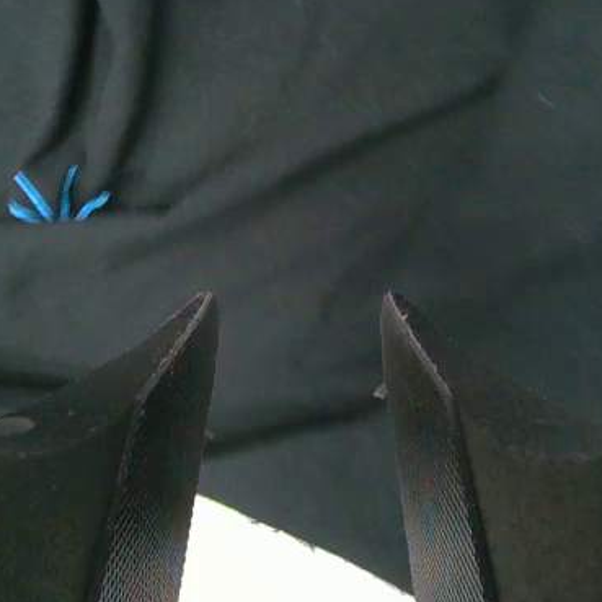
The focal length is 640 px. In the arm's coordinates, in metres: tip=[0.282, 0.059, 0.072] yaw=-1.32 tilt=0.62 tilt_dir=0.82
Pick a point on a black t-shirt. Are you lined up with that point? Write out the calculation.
Black t-shirt: pixel (353, 62)
Going straight down, the gripper lands at: (371, 220)
Gap right in the image ≈ -0.007 m
Gap up in the image ≈ 0.049 m
Image right, in the arm's axes = (cos(yaw), sin(yaw)) = (cos(-1.32), sin(-1.32)) = (0.248, -0.969)
Image up, in the arm's axes = (-sin(yaw), cos(yaw)) = (0.969, 0.248)
Move = gap right × image right + gap up × image up = -0.007 × (0.248, -0.969) + 0.049 × (0.969, 0.248) = (0.046, 0.019) m
New position = tip + move = (0.282, 0.059) + (0.046, 0.019) = (0.328, 0.078) m
Length of the move = √(0.046² + 0.019²) = 0.050 m
Lined up (within 0.02 m)? 0.050 ≥ 0.02, so no
